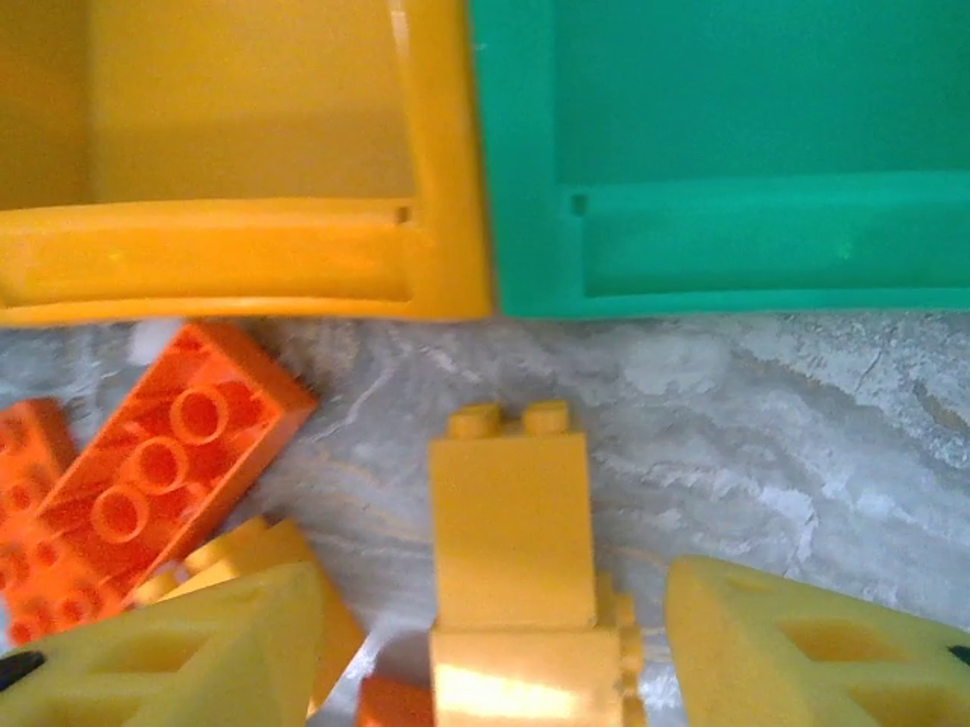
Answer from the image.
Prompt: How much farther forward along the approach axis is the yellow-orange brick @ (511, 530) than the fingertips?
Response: 2.3 centimetres

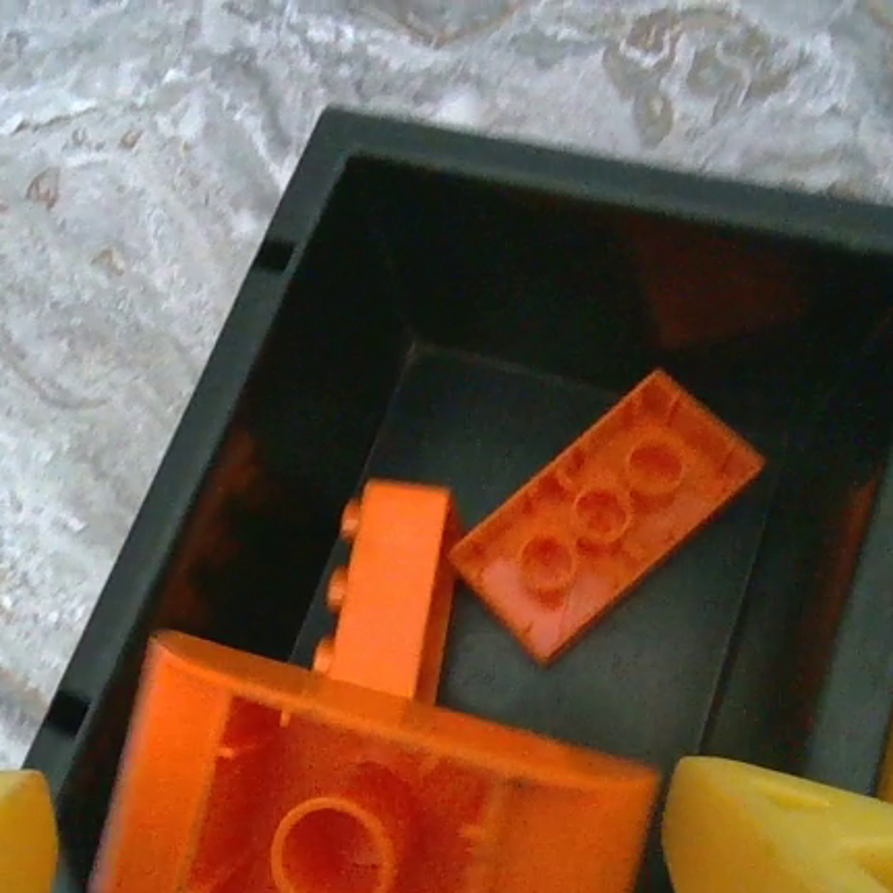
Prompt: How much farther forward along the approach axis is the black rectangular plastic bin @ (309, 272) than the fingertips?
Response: 8.8 centimetres

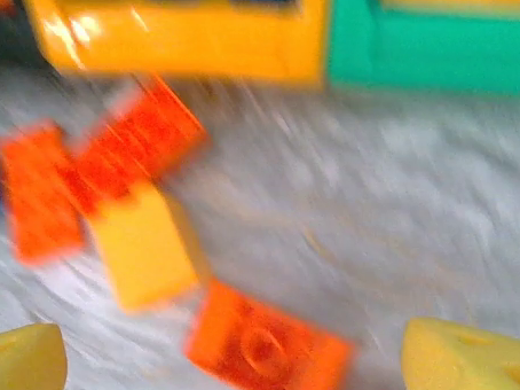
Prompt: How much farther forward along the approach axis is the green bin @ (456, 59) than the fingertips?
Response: 9.1 centimetres

